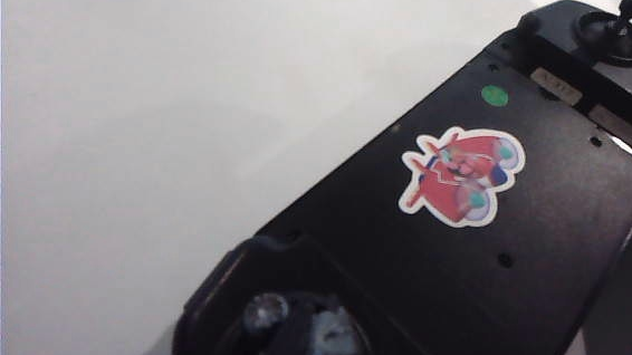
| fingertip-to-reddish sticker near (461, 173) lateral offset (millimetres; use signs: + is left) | -39 |
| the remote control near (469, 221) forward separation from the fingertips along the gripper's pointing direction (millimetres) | 53 |
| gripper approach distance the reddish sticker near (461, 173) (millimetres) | 68 |
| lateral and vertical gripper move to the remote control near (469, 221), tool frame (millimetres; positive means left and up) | -40, -24 |
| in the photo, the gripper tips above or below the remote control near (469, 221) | below |
